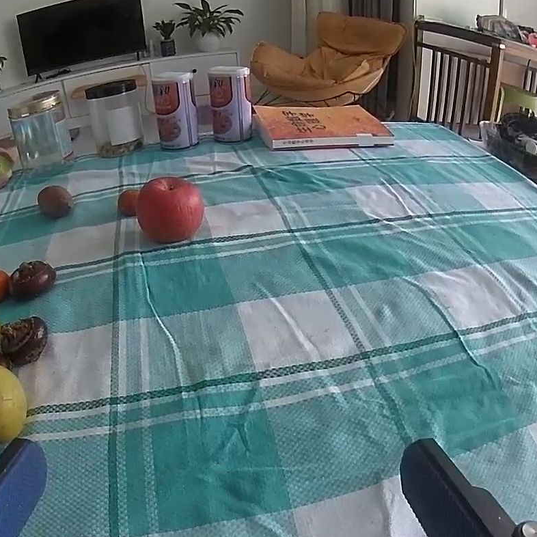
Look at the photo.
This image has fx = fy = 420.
Measuring x from the photo's centre, increasing to the left, is the red apple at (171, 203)'s horizontal error positive or negative? Answer in JSON.
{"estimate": "positive"}
Starting at the middle of the photo, does the path to the red apple head towards or away from the right border? Answer in JSON.
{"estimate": "away from"}
Which one, the brown oval fruit at (57, 203) or the orange book, is not the leftmost of the two? Answer in JSON.
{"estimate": "the orange book"}
Suppose a light puff of air blows the orange book slightly toward the camera's left. Do the orange book and the brown oval fruit at (57, 203) end up closer together or further apart? Answer in JSON.
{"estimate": "closer together"}
Relative to the orange book, does the red apple belong to the foreground or the background of the shot? Answer in JSON.
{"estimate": "the foreground"}
Dragging both straight at the camera, does the orange book reach it before the red apple? Answer in JSON.
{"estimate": "no"}
